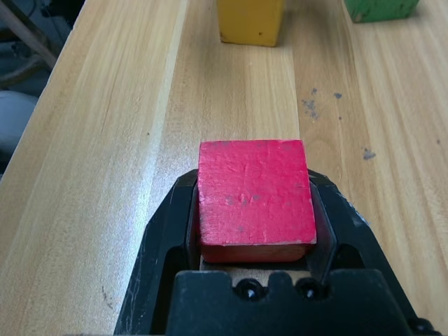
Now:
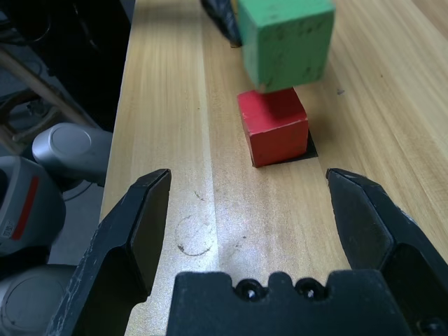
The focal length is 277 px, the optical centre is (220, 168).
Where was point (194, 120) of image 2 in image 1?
[137, 152]
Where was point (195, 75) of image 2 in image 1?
[160, 75]
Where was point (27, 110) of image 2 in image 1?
[11, 51]
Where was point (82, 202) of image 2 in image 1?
hidden
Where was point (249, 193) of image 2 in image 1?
hidden
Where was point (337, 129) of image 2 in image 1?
hidden
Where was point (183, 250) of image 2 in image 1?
out of view
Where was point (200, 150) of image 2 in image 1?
[130, 210]
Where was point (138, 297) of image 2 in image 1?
on the gripper
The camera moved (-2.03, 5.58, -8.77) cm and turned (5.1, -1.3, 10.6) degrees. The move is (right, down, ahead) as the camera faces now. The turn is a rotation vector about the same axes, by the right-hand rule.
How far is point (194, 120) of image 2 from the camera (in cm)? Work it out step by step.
In image 1: (137, 152)
Lens distortion: small
Without the rotation = (137, 152) rotated by (-5.1, 1.3, -10.6) degrees = (144, 191)
Disparity in y = 191 - 120 = 71 px
Pixels from centre = 191 - 168 = 23 px
Depth = (focal length * move down - pixels from centre * move ahead) / disparity = (277 * 5.58 - 23 * (-8.77)) / 71 = (1545.66 - (-201.71)) / 71 = 1747.37 / 71 = 24.6 cm
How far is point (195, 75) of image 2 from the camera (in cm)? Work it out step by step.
In image 1: (160, 75)
Lens distortion: small
Without the rotation = (160, 75) rotated by (-5.1, 1.3, -10.6) degrees = (154, 114)
Disparity in x = 154 - 195 = -41 px
Pixels from centre = 154 - 220 = -66 px
Depth = (focal length * move right - pixels from centre * move ahead) / disparity = (277 * (-2.03) - (-66) * (-8.77)) / (-41) = (-562.31 - 578.82) / (-41) = -1141.13 / (-41) = 27.8 cm
